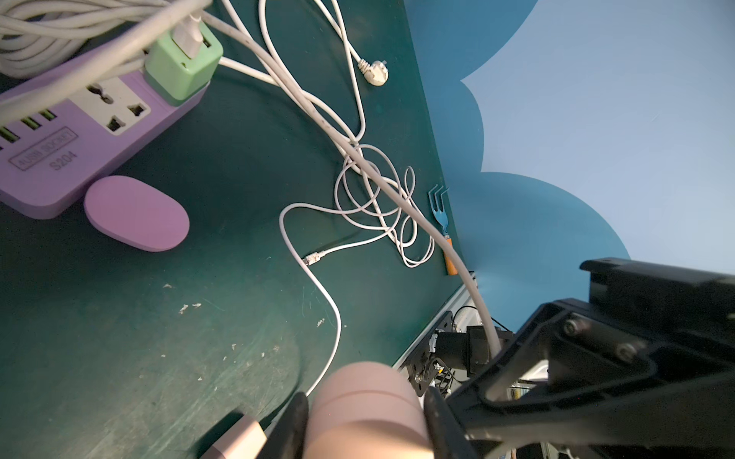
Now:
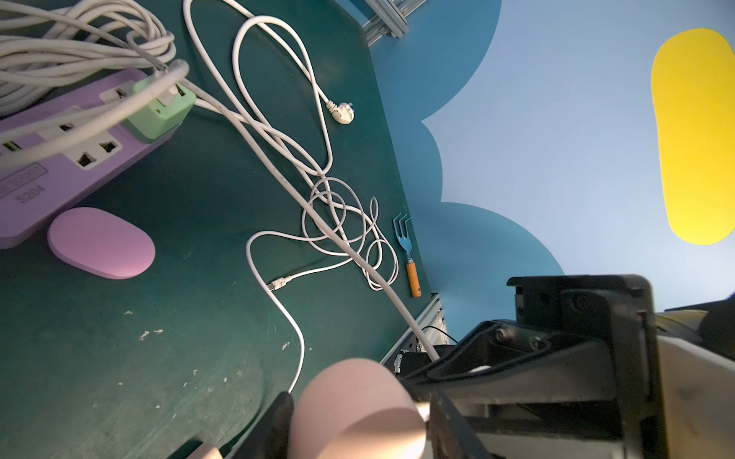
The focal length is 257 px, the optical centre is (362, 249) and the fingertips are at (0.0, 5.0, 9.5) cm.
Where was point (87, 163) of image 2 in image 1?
[117, 128]
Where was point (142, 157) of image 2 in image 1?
[172, 123]
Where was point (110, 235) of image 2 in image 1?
[145, 206]
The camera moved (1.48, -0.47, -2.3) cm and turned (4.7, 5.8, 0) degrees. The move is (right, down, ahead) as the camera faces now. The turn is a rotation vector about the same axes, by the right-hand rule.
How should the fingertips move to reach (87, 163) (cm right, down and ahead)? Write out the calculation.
Match in image 1: (117, 128)
Lens distortion: small, but non-square pixels can throw off triangulation
Estimated depth ≈ 18.9 cm
Right of the camera ≈ -20.2 cm
Down from the camera ≈ -6.0 cm
Offset = (right, down, depth) - fingertips = (-20.2, -6.0, 18.9) - (0.0, 5.0, 9.5) = (-20.2, -11.0, 9.4) cm
Would the fingertips close on that exact spot? no
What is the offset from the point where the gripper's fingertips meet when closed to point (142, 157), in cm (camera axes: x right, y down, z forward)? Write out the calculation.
Match in image 1: (172, 123)
Lens distortion: small, but non-square pixels can throw off triangulation
Estimated depth ≈ 22.7 cm
Right of the camera ≈ -19.4 cm
Down from the camera ≈ -7.7 cm
Offset = (right, down, depth) - fingertips = (-19.4, -7.7, 22.7) - (0.0, 5.0, 9.5) = (-19.4, -12.7, 13.2) cm
Would the fingertips close on that exact spot? no
